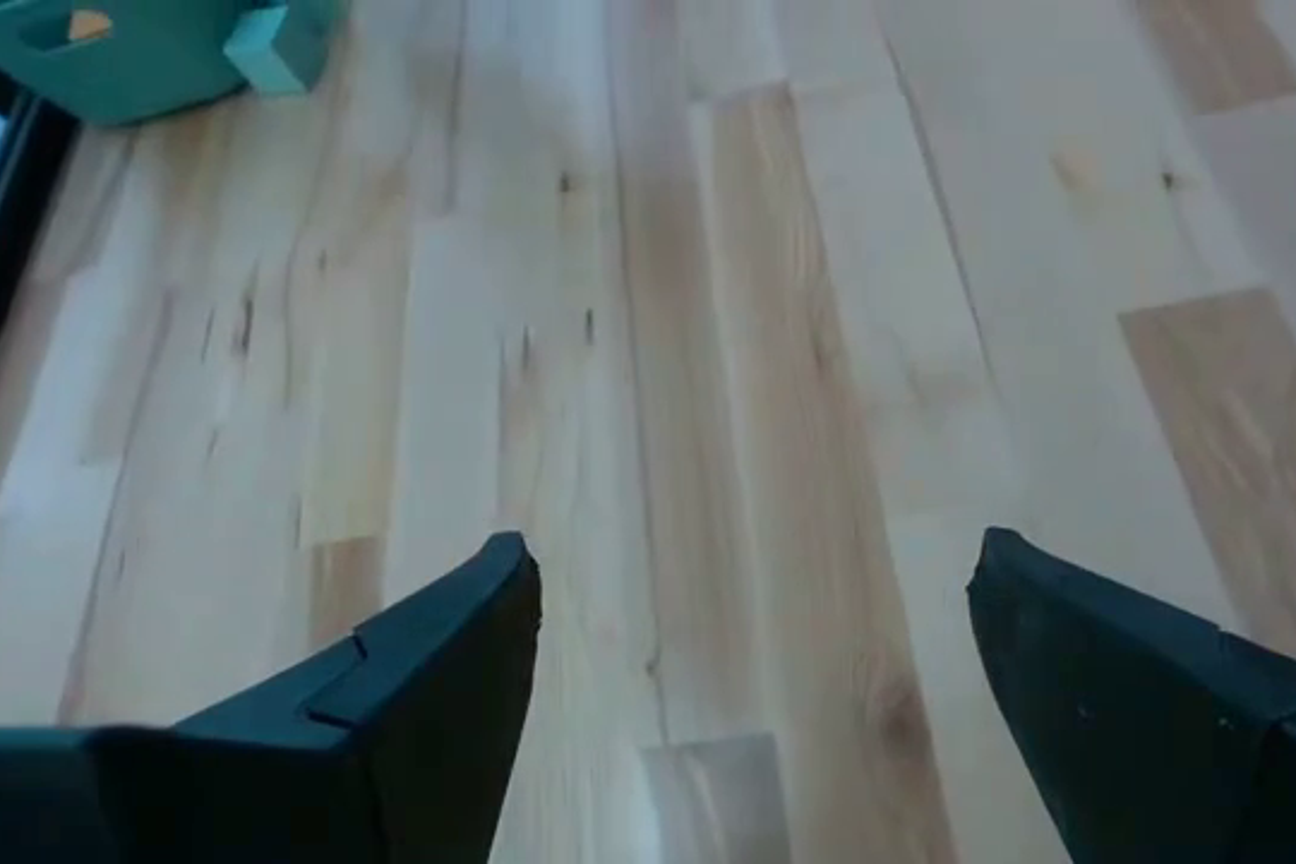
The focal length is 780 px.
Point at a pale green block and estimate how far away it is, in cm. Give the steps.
Pixel: (277, 46)
Opposite edges: (227, 54), (327, 44)
Apparent size = √((327 - 227)² + (54 - 44)²) = 100 px
Actual size ≈ 5.0 cm
Distance = focal length · actual size / apparent size = 780 · 5.0 / 100 = 39.0 cm
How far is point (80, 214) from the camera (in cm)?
41.3
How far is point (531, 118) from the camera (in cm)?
36.4
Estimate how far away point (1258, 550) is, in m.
0.215
